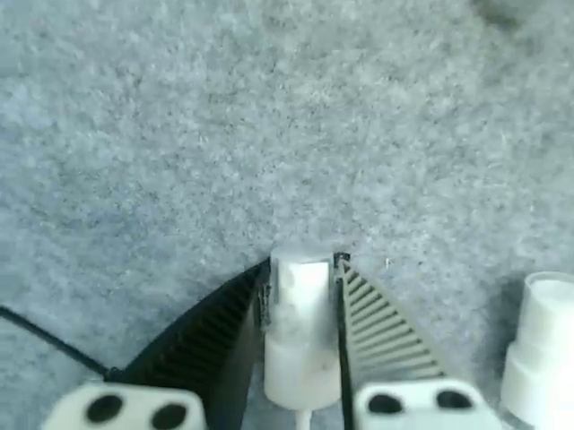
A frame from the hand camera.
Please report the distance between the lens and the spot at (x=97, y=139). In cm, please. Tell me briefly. 11.4cm or so.
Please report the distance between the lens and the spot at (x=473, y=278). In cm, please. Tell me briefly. 12.4cm or so.
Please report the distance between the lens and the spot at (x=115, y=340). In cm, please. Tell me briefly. 12.9cm or so.
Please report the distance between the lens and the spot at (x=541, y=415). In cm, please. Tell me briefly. 11.4cm or so.
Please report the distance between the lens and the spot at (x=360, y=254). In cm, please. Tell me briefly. 12.2cm or so.
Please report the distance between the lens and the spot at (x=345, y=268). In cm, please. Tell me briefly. 11.8cm or so.
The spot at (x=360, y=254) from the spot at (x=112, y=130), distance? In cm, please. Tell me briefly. roughly 8.0cm
